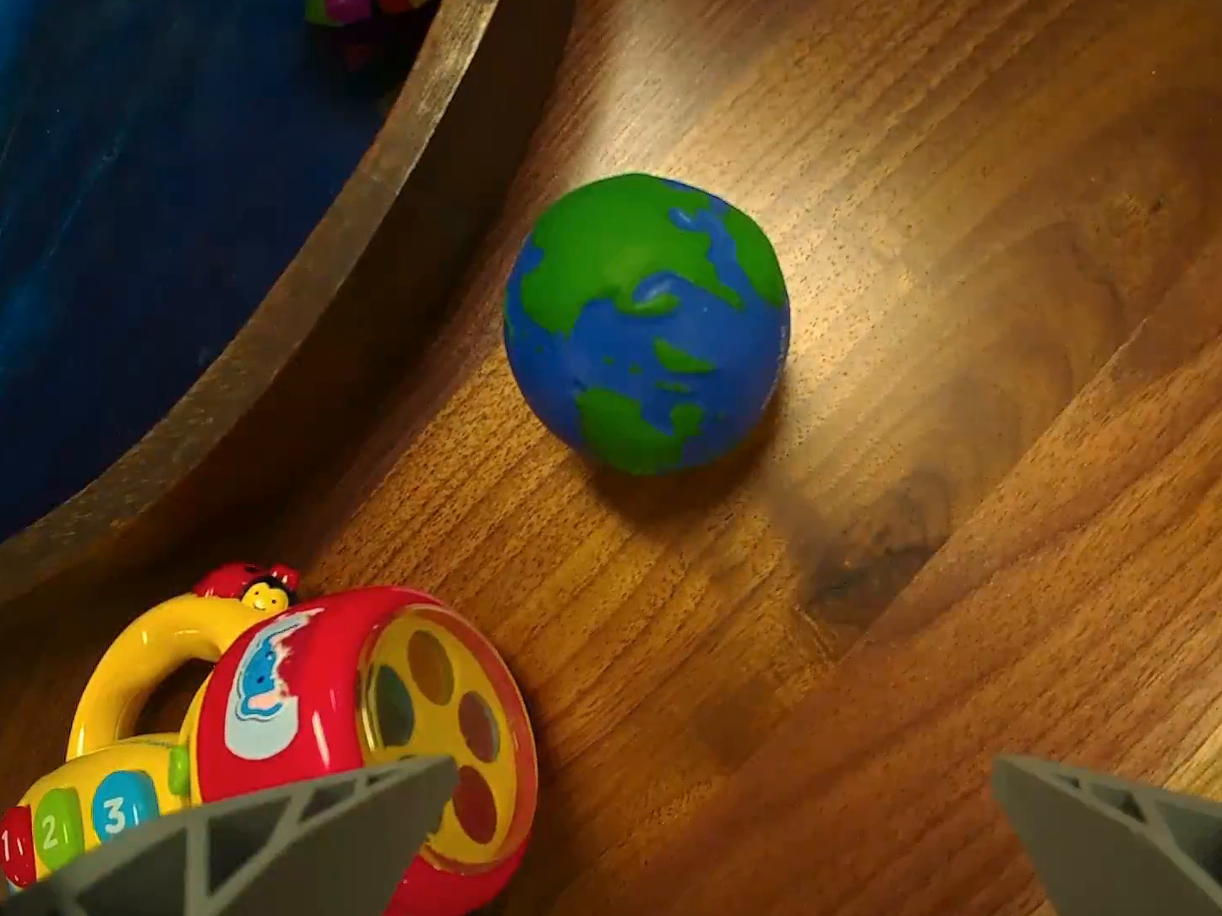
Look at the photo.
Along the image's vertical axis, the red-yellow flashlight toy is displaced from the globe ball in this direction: down.
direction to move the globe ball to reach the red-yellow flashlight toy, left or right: left
